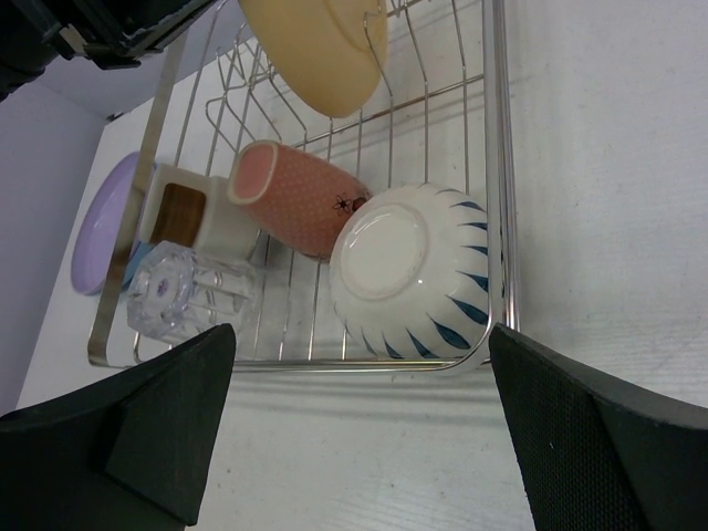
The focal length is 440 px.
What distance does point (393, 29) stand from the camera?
1.328ft

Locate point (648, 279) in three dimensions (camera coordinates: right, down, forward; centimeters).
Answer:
(15.1, 0.4, 22.8)

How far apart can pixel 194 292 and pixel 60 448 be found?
0.22m

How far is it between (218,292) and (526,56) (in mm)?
274

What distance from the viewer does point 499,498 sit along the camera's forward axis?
0.24 m

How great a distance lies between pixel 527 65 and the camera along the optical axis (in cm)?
31.1

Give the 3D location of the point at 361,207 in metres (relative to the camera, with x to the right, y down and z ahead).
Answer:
(-0.001, -0.040, 0.267)

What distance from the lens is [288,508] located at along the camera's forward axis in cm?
31.0

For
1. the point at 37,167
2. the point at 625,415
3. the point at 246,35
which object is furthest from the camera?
the point at 37,167

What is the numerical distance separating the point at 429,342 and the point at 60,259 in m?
0.76

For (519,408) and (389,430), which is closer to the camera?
(519,408)

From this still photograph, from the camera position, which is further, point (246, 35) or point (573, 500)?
point (246, 35)

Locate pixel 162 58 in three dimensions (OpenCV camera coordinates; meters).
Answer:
(-0.312, -0.334, 0.670)

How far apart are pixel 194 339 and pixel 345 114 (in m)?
0.22

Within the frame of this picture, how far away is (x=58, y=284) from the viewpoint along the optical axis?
26.98 inches

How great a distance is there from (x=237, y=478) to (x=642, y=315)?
0.31 metres

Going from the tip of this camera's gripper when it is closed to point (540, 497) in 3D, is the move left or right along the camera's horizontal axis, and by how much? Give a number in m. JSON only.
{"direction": "right", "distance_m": 0.046}

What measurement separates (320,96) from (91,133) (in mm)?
721

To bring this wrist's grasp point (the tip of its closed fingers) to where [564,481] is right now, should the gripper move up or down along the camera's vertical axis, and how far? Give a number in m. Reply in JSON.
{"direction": "down", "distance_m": 0.028}

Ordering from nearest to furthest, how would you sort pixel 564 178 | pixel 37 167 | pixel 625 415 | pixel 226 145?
1. pixel 625 415
2. pixel 564 178
3. pixel 226 145
4. pixel 37 167

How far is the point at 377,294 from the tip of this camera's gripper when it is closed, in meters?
0.08

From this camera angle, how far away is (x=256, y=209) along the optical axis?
0.853 ft

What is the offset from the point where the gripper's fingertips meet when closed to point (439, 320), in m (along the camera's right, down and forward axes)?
(0.039, 0.006, 0.067)

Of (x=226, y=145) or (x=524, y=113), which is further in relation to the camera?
(x=226, y=145)

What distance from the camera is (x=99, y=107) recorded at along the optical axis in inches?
31.04

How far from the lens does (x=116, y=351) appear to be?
0.52m

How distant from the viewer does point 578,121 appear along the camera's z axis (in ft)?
0.91
